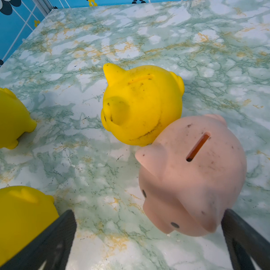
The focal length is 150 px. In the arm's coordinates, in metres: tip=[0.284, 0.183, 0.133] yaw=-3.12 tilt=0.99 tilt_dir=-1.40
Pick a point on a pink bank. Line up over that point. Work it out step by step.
Pink bank: pixel (191, 172)
Spot straight below the gripper: (157, 219)
Offset right in the image ~ 0.034 m
Offset up in the image ~ 0.030 m
Image right, in the arm's axes = (cos(yaw), sin(yaw)) = (cos(-3.12), sin(-3.12)) = (-1.000, -0.022)
Image up, in the arm's axes = (-sin(yaw), cos(yaw)) = (0.022, -1.000)
Move = offset right * image right + offset up * image up = 0.034 * (-1.000, -0.022) + 0.030 * (0.022, -1.000) = (-0.033, -0.031) m
Target = tip + move = (0.284, 0.183) + (-0.033, -0.031) = (0.251, 0.152) m
Length of the move = sqrt((-0.033)**2 + (-0.031)**2) = 0.045 m
Lined up already (within 0.02 m)? 0.045 >= 0.02, so no
